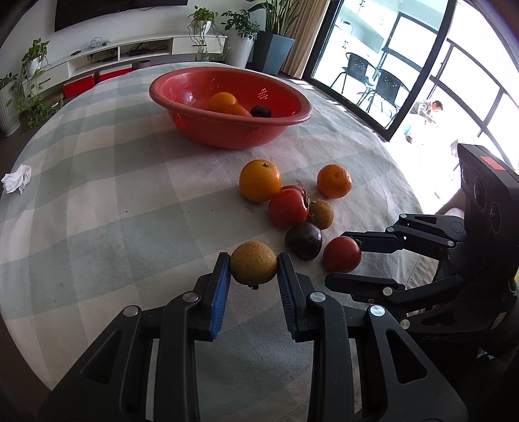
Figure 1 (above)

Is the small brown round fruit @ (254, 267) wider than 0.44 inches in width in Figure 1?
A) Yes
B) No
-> A
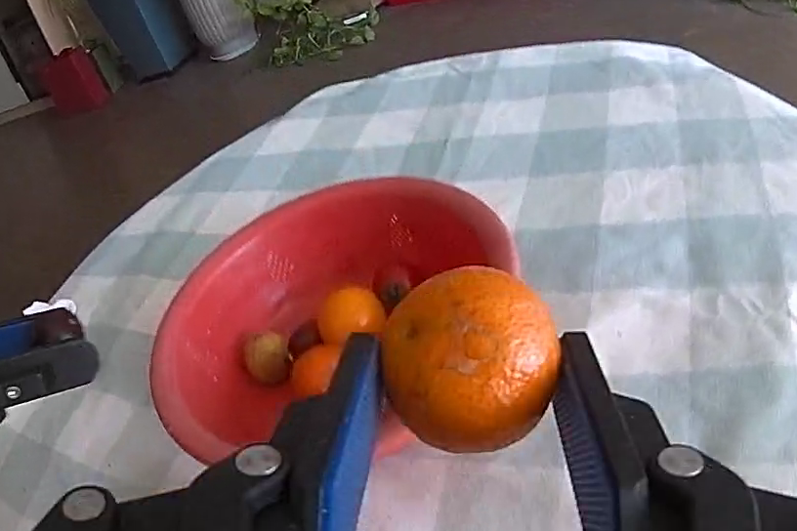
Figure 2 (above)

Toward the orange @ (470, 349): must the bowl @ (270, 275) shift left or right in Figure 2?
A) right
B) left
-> A
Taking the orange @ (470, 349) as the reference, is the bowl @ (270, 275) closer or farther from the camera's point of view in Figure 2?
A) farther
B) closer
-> A
